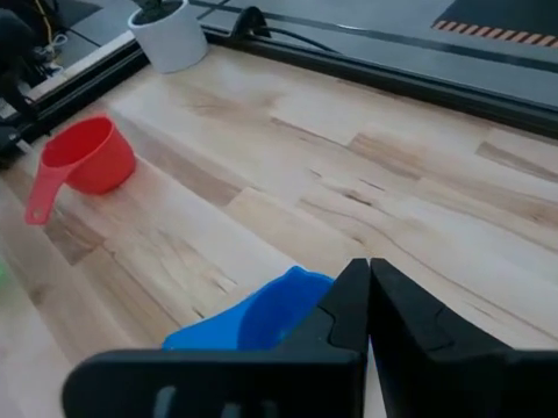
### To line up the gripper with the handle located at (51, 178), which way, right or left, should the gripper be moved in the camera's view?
left

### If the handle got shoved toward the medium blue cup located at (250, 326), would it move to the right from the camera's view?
yes

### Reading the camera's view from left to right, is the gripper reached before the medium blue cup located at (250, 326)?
no

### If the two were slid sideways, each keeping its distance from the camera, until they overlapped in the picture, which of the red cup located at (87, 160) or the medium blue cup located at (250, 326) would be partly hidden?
the red cup

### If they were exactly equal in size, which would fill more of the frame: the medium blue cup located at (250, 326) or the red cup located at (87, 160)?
the medium blue cup

